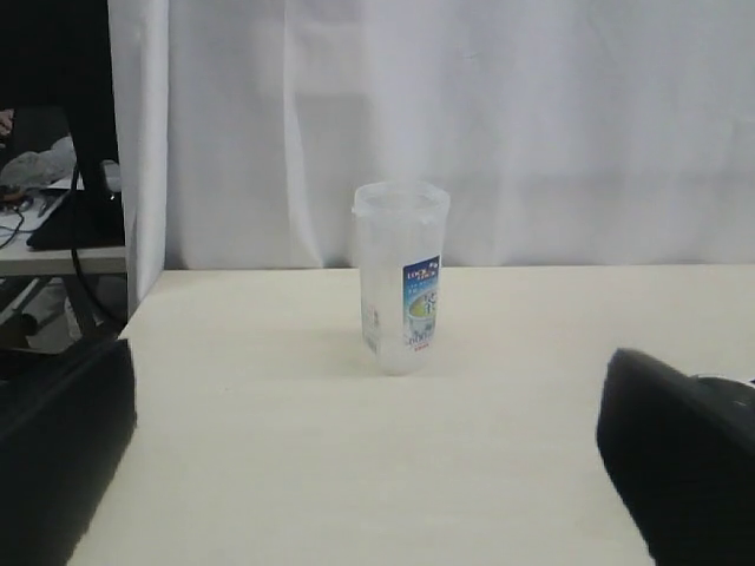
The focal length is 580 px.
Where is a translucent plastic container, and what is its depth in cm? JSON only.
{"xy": [402, 217], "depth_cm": 46.7}
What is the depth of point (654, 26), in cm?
62.6
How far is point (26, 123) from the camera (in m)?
1.057
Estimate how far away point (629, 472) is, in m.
0.096
